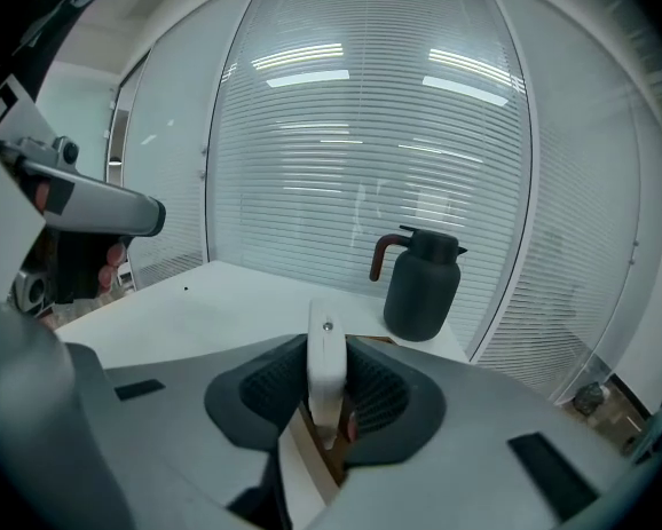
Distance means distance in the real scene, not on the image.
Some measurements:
As the crow flies, the spot at pixel (266, 137) to the spot at pixel (460, 307) is 32.5 inches.
In the depth comparison of the spot at pixel (181, 333) and the spot at pixel (266, 137), the closer one is the spot at pixel (181, 333).
The straight-line distance between the spot at pixel (202, 198) and the spot at pixel (261, 115) is 15.4 inches.
The distance of the spot at pixel (302, 215) from the spot at pixel (181, 333) is about 17.0 inches.
The estimated depth of the spot at pixel (460, 307) from the camera is 18.5 inches.
Relative to the camera, the spot at pixel (302, 215) sits at a depth of 20.0 inches.
Comparing how far the spot at pixel (202, 198) and the spot at pixel (261, 115) are from the camera, the farther is the spot at pixel (202, 198).
